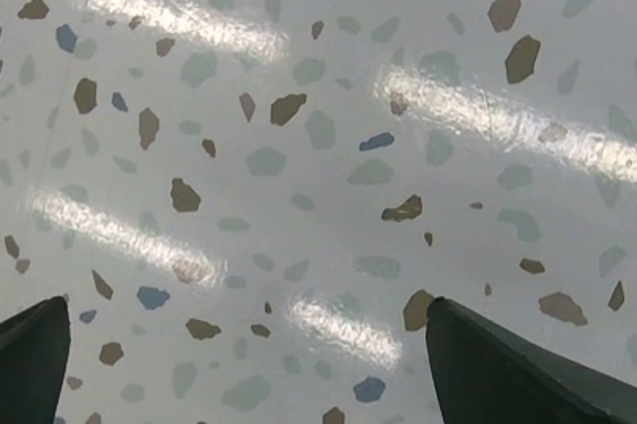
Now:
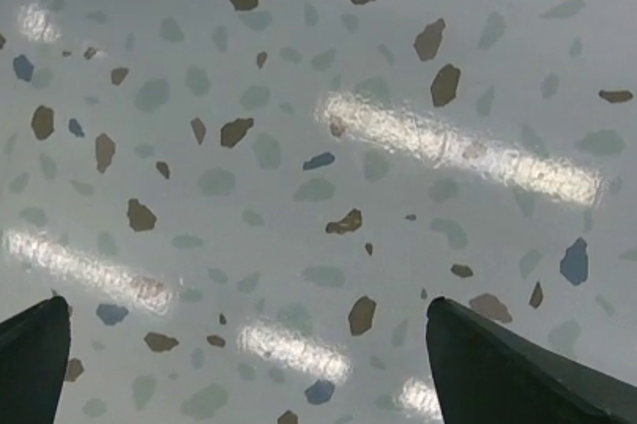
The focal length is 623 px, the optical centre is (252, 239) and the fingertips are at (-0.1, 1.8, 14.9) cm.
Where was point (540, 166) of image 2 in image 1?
[629, 151]
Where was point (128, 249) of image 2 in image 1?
[171, 231]
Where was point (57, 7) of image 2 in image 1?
out of view
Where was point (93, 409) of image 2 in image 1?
[132, 394]
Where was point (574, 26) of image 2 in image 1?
out of view
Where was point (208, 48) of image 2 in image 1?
[260, 17]
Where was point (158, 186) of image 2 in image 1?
[203, 165]
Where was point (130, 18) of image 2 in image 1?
out of view
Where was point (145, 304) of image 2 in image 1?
[187, 289]
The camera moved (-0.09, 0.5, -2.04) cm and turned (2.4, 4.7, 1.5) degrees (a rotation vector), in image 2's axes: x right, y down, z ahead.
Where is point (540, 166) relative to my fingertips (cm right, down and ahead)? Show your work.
In image 1: (629, 151)
Lens distortion: small, but the parallax is too slight for a reliable depth
Estimated depth ~ 28.9 cm
Right of the camera ~ 13.5 cm
Down from the camera ~ -3.5 cm
From the fingertips = (right, down, depth) - fingertips = (13.5, -3.5, 28.9) - (-0.1, 1.8, 14.9) = (13.6, -5.3, 14.0) cm
Between the fingers? no
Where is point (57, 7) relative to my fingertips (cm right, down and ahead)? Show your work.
In image 1: out of view, so can't triangulate
Estimated depth ~ 33.9 cm
Right of the camera ~ -10.7 cm
Down from the camera ~ -12.8 cm
From the fingertips = (right, down, depth) - fingertips = (-10.7, -12.8, 33.9) - (-0.1, 1.8, 14.9) = (-10.6, -14.6, 19.0) cm
Between the fingers? no
